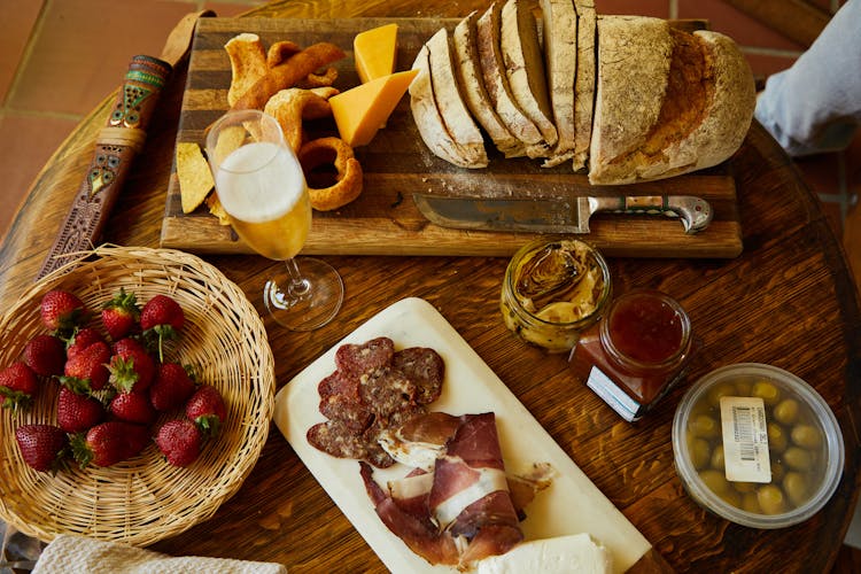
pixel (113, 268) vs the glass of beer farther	pixel (113, 268)
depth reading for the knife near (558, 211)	919 millimetres
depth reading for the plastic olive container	813 millimetres
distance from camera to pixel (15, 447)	862 millimetres
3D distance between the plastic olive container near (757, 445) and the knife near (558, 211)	253 millimetres
